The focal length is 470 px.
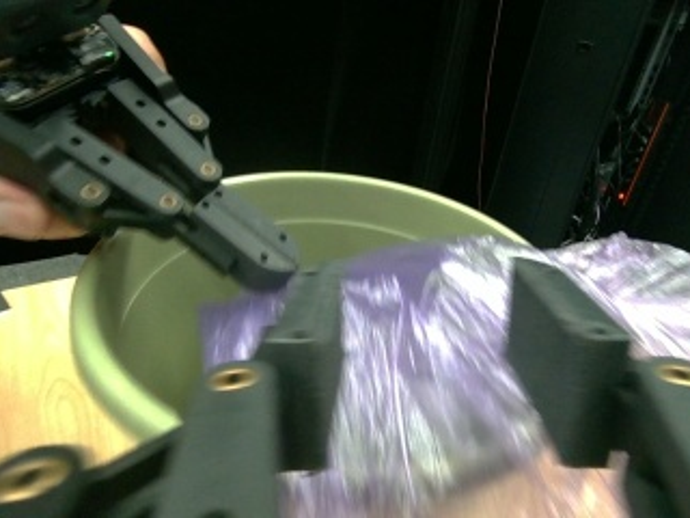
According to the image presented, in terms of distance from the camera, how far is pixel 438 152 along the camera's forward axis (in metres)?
1.583

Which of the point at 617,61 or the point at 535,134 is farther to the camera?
the point at 535,134

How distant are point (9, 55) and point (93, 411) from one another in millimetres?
293

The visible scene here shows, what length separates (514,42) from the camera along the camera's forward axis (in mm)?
1400

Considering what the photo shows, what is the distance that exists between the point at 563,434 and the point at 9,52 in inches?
7.41

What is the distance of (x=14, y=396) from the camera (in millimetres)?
378

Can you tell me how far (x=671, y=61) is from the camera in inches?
64.31

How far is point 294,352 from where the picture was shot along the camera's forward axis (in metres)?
0.073

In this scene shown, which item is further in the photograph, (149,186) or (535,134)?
(535,134)

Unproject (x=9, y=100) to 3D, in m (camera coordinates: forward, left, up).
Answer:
(0.152, 0.102, 0.049)

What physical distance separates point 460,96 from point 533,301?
5.100 feet

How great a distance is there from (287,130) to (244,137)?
0.414 ft

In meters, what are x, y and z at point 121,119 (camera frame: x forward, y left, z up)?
(0.178, 0.081, 0.051)

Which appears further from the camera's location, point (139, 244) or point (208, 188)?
point (139, 244)

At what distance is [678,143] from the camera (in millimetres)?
1648

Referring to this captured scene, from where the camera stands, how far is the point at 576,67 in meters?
1.365

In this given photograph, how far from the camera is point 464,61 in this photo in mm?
1438

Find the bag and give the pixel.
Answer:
[622,268]
